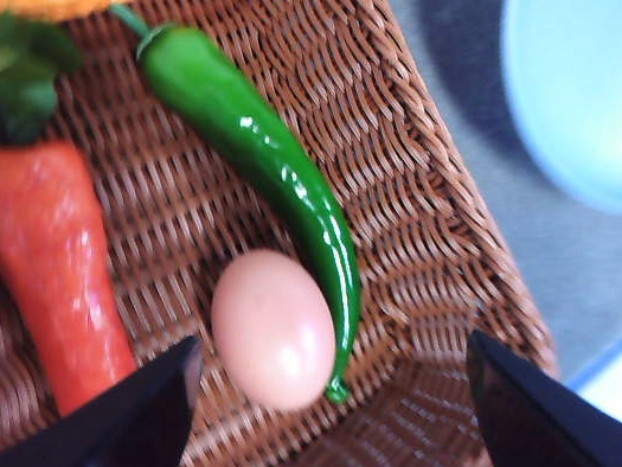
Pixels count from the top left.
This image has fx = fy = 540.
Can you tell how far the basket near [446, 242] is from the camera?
approximately 0.226 metres
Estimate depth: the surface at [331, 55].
approximately 0.231 metres
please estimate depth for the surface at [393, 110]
approximately 0.221 metres
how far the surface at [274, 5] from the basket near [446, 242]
approximately 0.131 metres
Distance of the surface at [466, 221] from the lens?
approximately 0.219 metres
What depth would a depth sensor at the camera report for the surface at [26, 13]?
approximately 0.188 metres
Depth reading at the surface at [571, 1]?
approximately 0.338 metres
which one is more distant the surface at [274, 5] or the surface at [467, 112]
the surface at [467, 112]
